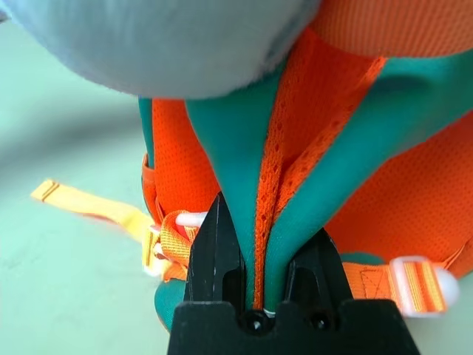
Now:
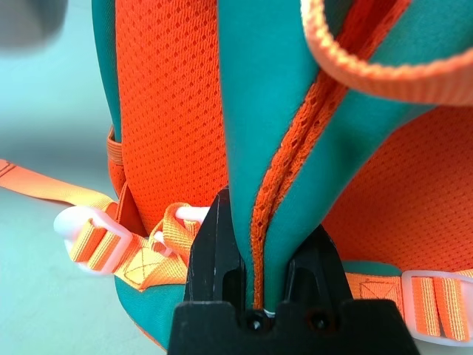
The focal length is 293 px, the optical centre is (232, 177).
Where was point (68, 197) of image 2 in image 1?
[107, 220]
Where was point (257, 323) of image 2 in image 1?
on the gripper
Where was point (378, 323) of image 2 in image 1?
on the gripper
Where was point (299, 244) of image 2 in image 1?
on the gripper
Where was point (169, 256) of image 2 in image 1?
hidden
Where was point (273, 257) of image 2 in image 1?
moved
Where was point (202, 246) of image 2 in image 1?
on the gripper
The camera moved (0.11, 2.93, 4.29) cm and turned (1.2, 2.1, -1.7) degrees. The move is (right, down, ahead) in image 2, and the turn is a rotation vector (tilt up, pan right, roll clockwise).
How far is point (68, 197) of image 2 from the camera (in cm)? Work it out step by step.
Match in image 1: (107, 220)
Lens distortion: small
Corrected for the turn = (107, 220) rotated by (-1.2, -2.1, 1.7) degrees = (92, 223)
Disparity in y = 223 - 197 = 26 px
Pixels from centre = 223 - 177 = 46 px
Depth = (focal length * move down - pixels from centre * move ahead) / disparity = (293 * 2.93 - 46 * 4.29) / 26 = (858.49 - 197.34) / 26 = 661.15 / 26 = 25.4 cm
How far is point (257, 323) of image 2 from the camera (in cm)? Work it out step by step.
Match in image 1: it moves with the camera, so can't triangulate
Depth by eye: about 6.6 cm
